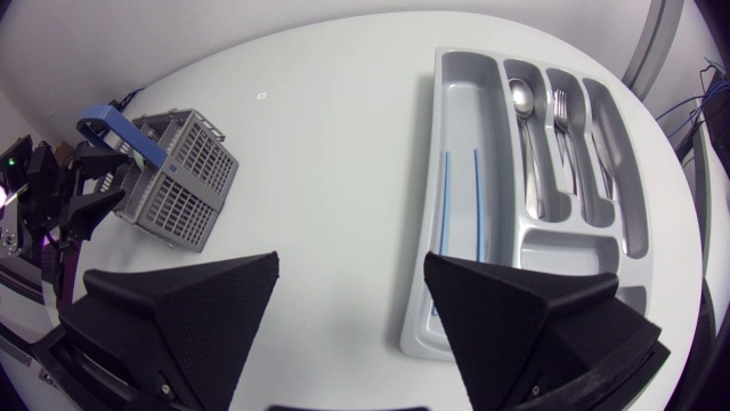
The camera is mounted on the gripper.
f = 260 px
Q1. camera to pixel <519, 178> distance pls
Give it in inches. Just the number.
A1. 8.0

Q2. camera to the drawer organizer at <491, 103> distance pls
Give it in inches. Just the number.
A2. 11.8

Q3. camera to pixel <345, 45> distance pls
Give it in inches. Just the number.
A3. 17.4

